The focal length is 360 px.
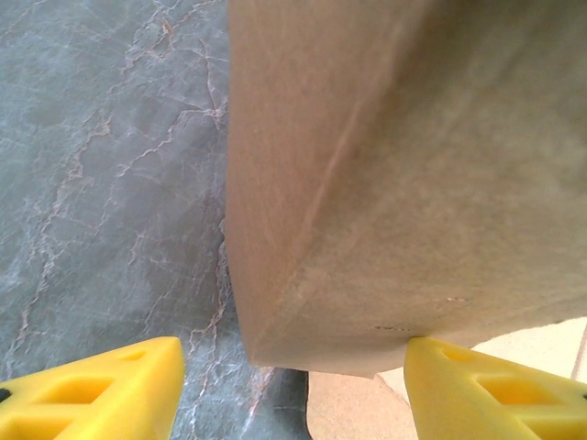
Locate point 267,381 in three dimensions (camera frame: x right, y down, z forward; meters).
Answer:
(-0.009, 0.070, 0.157)

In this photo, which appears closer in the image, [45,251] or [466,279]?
[466,279]

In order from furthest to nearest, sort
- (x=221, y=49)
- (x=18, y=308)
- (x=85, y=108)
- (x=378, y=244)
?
(x=221, y=49), (x=85, y=108), (x=18, y=308), (x=378, y=244)

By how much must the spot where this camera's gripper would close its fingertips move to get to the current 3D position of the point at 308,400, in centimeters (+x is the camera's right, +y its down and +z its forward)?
(0.8, 4.6, 6.7)

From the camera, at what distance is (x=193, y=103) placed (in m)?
0.182

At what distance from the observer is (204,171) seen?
0.174 metres

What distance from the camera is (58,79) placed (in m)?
0.160

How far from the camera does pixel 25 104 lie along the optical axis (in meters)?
0.152

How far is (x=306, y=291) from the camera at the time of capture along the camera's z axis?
0.071 m

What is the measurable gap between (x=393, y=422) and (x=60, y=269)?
0.534 ft

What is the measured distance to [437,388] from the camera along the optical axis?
0.244 ft

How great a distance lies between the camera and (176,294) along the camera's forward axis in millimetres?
153

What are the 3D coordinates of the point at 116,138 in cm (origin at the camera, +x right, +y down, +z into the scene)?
(-7.8, -3.7, 16.2)

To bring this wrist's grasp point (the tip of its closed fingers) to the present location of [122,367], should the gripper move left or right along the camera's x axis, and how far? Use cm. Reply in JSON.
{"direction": "left", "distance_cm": 3.5}

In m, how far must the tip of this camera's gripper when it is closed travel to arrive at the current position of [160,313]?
0.078

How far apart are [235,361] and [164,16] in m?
0.178

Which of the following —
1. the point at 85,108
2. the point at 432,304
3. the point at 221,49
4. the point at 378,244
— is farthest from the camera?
the point at 221,49

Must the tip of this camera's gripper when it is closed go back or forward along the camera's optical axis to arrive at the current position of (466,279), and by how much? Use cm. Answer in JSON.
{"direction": "back", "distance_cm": 2.6}

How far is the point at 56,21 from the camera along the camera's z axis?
0.549 feet

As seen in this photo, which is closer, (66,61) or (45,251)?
(45,251)

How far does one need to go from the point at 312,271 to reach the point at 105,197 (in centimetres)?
12.3

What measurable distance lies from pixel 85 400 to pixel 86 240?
0.088 meters

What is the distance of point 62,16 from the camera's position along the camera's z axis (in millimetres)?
169

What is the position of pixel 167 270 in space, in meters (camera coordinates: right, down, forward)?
(-0.052, 0.021, 0.155)

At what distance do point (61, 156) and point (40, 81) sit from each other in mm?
37
